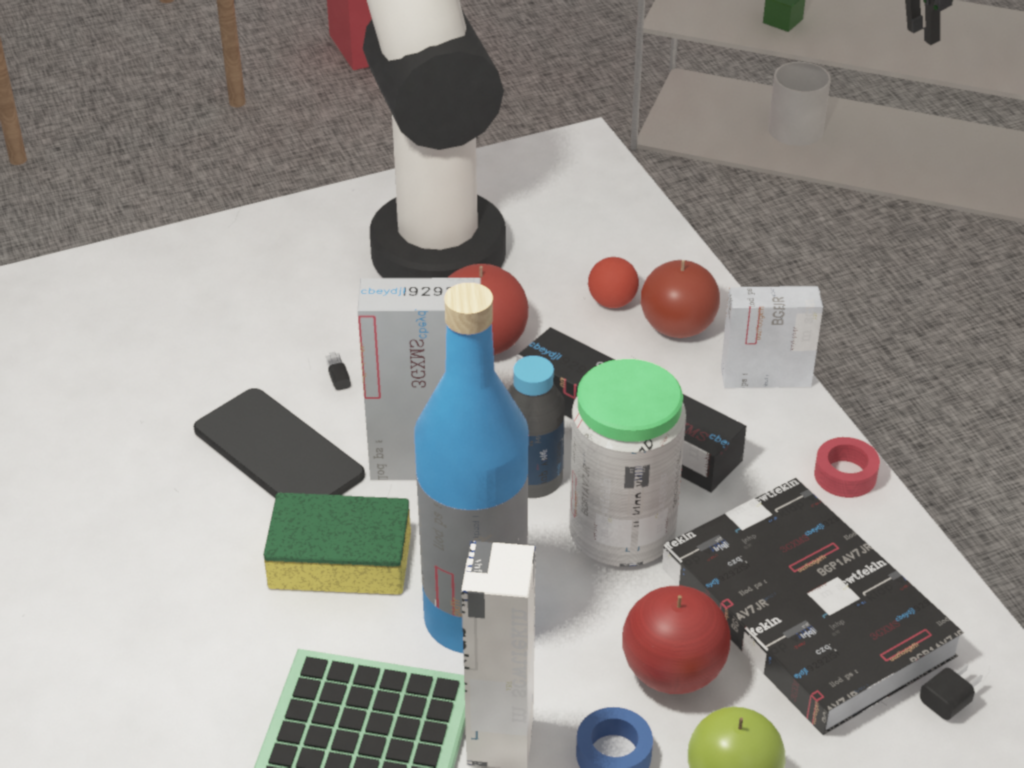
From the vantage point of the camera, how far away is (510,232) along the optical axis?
1.69 m

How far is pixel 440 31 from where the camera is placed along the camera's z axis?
4.814ft

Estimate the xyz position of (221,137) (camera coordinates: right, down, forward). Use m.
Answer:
(-0.484, -0.411, 3.064)

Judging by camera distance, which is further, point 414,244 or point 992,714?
point 414,244

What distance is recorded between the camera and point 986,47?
9.327 feet

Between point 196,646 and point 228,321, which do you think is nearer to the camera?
point 196,646

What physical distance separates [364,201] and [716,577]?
1.874 feet

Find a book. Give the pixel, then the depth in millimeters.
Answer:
[813, 604], 1320 millimeters

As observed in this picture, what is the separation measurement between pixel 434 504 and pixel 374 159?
1851 mm

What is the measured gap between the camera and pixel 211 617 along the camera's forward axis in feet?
4.42

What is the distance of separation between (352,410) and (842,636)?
450 millimetres

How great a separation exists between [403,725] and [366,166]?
6.078 ft

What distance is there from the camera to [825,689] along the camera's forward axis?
4.144ft

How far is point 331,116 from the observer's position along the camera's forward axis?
310.9 centimetres

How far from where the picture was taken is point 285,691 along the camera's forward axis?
1.28 metres

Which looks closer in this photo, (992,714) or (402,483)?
(992,714)

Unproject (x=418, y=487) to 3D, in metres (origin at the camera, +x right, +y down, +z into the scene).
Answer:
(-0.063, 0.070, 1.243)

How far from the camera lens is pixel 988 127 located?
306.9cm
